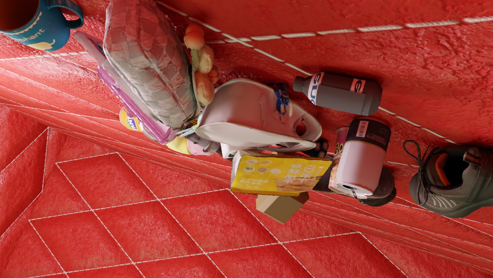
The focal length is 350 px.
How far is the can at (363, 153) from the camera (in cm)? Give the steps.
Endpoints: (381, 121), (358, 198)
Actual size ≈ 12.8 cm
Size in pixels = √((381 - 358)² + (198 - 121)²) = 80 px
Distance from the camera = focal length · actual size / size in pixels = 350 · 12.8 / 80 = 56.0 cm
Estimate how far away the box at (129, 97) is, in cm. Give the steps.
Endpoints: (77, 31), (169, 142)
Actual size ≈ 24.4 cm
Size in pixels = √((169 - 77)² + (142 - 31)²) = 144 px
Distance from the camera = focal length · actual size / size in pixels = 350 · 24.4 / 144 = 59.3 cm
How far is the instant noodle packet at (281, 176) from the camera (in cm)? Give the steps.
Endpoints: (231, 167), (322, 175)
Actual size ≈ 18.3 cm
Size in pixels = √((322 - 231)² + (175 - 167)²) = 91 px
Distance from the camera = focal length · actual size / size in pixels = 350 · 18.3 / 91 = 70.4 cm
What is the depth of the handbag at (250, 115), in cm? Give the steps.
Endpoints: (205, 106), (320, 136)
Actual size ≈ 20.6 cm
Size in pixels = √((320 - 205)² + (136 - 106)²) = 119 px
Distance from the camera = focal length · actual size / size in pixels = 350 · 20.6 / 119 = 60.6 cm
